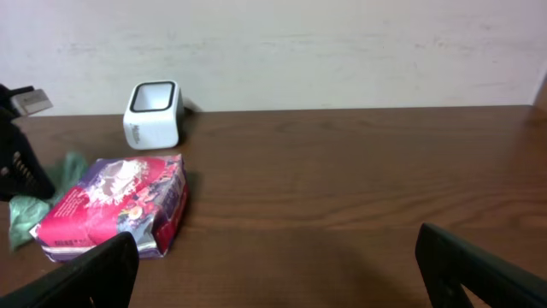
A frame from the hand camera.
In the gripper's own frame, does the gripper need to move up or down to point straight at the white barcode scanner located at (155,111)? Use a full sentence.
In gripper coordinates, the vertical direction toward the white barcode scanner located at (155,111) is down.

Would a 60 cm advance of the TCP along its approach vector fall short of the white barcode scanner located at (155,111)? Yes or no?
no

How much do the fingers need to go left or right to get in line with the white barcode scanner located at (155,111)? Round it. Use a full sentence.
In the left-right direction, the white barcode scanner located at (155,111) is displaced from the claw by 20 cm to the left.

